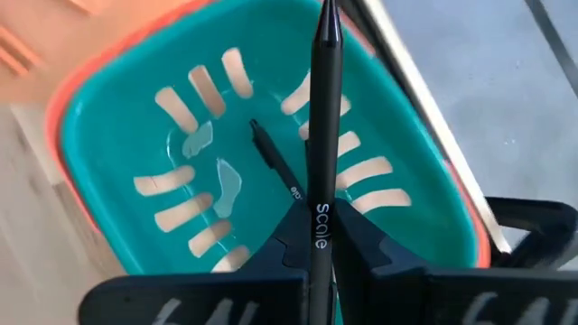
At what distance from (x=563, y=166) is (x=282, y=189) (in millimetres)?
1638

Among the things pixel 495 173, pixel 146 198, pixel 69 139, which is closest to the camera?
pixel 69 139

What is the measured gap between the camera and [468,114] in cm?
125.3

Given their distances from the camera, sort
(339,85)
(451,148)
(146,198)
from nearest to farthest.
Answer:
(339,85) → (146,198) → (451,148)

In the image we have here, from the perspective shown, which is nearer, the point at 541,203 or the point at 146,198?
the point at 146,198

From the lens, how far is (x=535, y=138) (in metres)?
1.303

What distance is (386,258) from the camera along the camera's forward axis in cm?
6.4

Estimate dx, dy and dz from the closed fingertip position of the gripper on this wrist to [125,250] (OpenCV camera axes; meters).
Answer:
(-0.088, 0.022, 0.023)

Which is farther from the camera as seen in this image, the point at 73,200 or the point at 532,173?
the point at 532,173

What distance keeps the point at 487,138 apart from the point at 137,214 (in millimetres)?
1443

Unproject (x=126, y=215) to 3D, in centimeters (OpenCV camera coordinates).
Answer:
(-8.5, 2.7, 14.8)

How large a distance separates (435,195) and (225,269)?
0.168m

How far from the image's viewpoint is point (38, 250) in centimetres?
21.9

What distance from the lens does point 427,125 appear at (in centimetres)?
24.1

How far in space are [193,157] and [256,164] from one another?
52 mm

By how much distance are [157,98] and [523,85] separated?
161.5 cm

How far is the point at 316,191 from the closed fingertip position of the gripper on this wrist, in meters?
0.018

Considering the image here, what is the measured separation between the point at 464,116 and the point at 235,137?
1285mm

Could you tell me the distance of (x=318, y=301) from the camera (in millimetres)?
97

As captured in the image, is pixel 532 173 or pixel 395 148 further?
pixel 532 173

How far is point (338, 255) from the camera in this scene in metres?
0.080

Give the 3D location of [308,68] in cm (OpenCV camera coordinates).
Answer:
(1.0, -6.9, 21.5)

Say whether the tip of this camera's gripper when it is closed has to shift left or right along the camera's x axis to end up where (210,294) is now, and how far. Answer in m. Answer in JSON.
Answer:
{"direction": "left", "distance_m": 0.020}

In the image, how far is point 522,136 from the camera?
50.88 inches

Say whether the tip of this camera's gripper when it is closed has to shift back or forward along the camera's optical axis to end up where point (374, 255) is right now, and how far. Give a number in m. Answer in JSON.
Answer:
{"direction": "back", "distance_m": 0.044}

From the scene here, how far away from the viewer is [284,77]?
232 mm

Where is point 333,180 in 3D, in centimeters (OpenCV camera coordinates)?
(1.3, 0.6, 9.5)
